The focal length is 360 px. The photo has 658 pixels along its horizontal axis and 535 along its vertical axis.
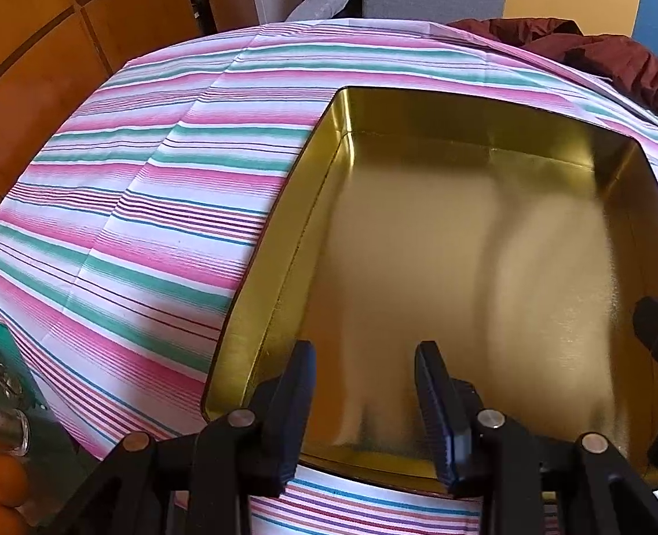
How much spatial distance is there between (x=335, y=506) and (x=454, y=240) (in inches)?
7.68

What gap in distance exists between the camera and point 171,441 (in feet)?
0.249

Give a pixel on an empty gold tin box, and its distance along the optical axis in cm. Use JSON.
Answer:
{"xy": [489, 257], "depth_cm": 23.4}

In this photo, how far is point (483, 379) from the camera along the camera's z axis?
195 mm

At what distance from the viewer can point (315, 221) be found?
26.9 centimetres

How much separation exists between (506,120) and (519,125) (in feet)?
0.043

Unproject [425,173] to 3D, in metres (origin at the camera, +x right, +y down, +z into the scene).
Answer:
(0.079, -0.078, 0.280)

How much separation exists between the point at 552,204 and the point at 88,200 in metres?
0.466

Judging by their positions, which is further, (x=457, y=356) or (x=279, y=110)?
(x=279, y=110)

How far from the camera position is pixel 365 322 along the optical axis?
225 millimetres

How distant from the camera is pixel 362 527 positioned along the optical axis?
0.535ft

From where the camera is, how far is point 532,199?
25.4 cm

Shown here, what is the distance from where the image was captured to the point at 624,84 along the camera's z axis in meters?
0.306

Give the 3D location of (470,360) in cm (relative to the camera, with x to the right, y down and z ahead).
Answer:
(8.6, 5.8, 20.2)

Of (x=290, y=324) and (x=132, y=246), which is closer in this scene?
(x=290, y=324)

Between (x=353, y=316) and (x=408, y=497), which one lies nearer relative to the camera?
(x=408, y=497)

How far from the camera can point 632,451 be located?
14.6cm

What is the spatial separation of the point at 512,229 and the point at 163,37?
985 millimetres
